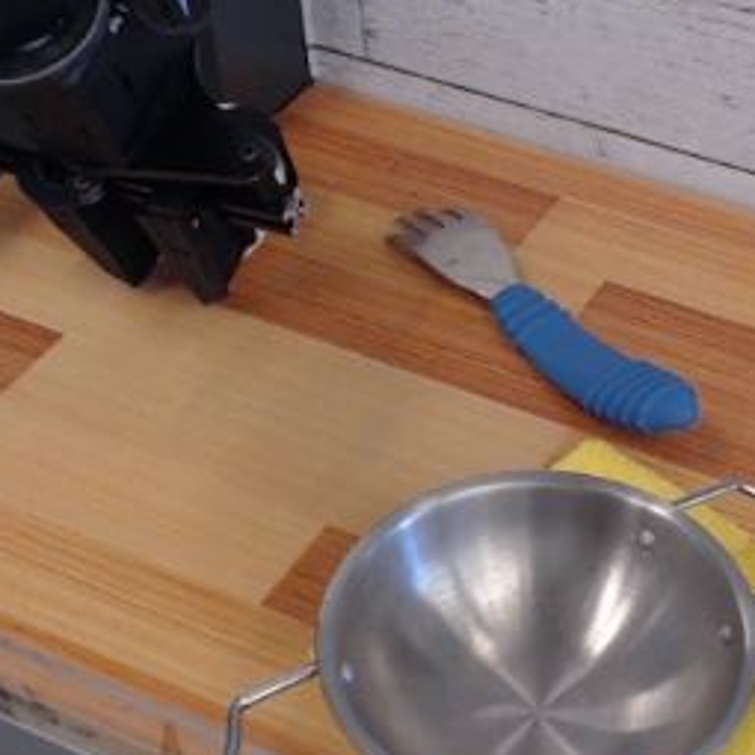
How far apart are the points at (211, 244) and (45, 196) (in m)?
0.05
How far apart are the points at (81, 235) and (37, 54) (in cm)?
8.7
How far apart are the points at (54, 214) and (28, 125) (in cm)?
4.3
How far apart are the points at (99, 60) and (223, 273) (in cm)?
8.0
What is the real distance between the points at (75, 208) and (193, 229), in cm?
4.1
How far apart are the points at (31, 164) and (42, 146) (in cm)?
2.2
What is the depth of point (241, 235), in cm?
52.5
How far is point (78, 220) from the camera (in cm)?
50.1
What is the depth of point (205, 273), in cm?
50.7
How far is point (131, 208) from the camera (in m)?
0.53
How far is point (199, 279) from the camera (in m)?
0.51
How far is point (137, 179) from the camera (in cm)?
49.0
